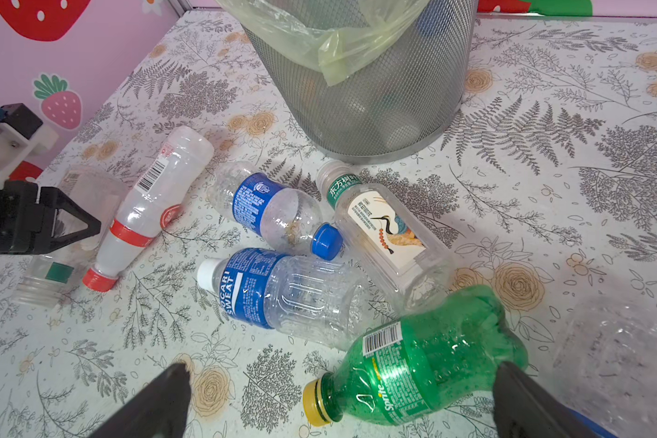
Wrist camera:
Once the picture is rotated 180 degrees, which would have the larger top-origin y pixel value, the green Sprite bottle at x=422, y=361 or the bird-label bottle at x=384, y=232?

The bird-label bottle.

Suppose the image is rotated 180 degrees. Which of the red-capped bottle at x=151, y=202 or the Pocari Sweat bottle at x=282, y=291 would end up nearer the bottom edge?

The red-capped bottle.

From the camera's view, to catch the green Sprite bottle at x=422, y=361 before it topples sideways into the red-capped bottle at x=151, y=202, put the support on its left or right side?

Left.

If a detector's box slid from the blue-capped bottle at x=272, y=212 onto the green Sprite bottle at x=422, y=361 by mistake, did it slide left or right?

Right.

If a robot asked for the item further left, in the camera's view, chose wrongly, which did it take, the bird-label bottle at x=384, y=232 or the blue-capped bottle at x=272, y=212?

The bird-label bottle.

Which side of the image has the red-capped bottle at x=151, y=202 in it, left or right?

Left.

